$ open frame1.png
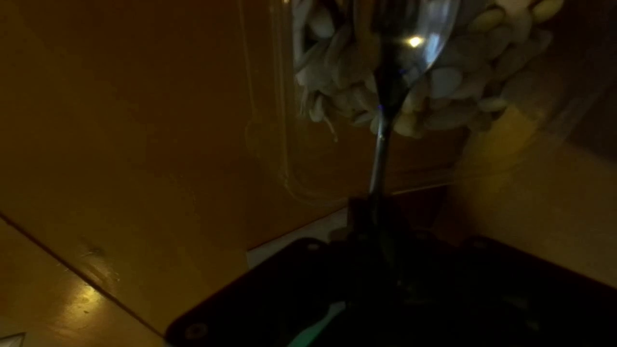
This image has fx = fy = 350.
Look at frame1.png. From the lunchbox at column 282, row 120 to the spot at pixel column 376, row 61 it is 7.7 centimetres.
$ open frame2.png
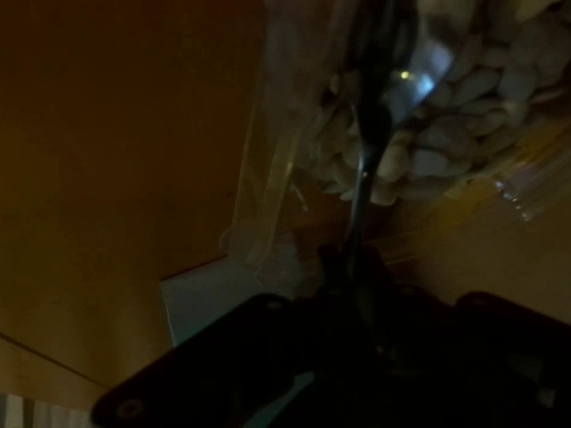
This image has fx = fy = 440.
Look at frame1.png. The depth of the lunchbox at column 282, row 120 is 20.8 centimetres.
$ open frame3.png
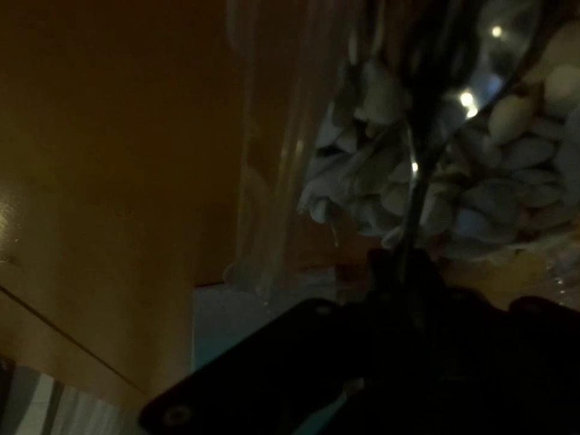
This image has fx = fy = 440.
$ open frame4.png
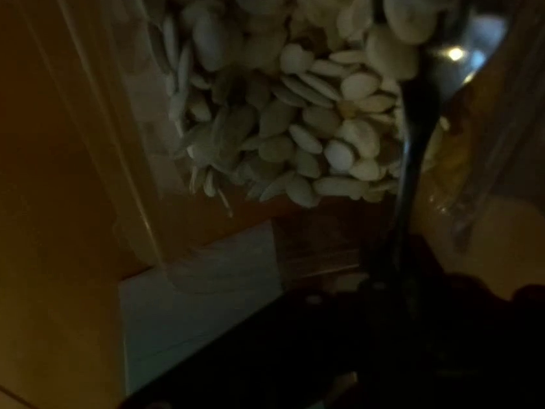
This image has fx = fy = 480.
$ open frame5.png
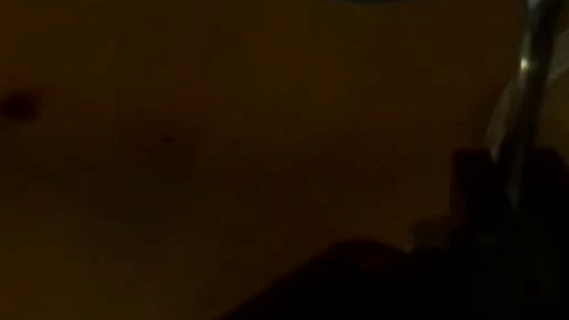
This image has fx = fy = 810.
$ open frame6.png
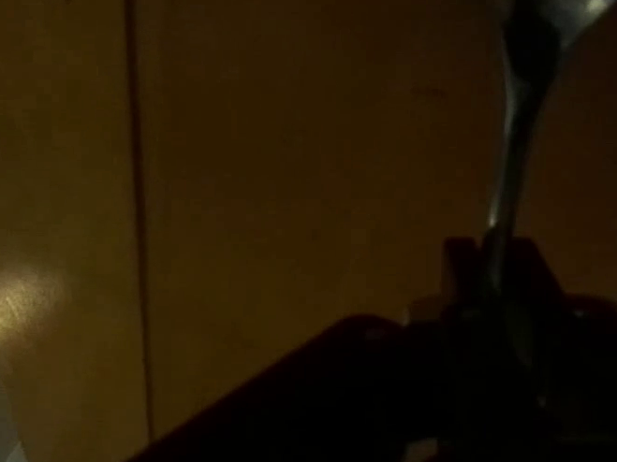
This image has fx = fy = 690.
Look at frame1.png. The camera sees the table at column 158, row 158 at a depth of 20.6 centimetres.
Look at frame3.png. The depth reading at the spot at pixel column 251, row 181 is 21.1 centimetres.
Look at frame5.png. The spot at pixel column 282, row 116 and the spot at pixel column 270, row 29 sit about 3.3 centimetres from each other.
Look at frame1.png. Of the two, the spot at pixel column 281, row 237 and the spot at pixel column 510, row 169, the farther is the spot at pixel column 281, row 237.
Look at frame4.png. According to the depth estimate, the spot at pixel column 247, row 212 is 28.3 centimetres from the camera.
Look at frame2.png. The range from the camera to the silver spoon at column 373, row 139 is 13.5 centimetres.
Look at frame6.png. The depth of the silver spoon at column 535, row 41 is 12.8 centimetres.
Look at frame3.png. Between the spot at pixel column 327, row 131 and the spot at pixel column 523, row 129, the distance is 5.7 centimetres.
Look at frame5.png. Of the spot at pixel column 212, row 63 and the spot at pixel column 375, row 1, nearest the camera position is the spot at pixel column 375, row 1.
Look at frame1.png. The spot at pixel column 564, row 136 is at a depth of 17.8 centimetres.
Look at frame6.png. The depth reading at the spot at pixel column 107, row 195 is 24.8 centimetres.
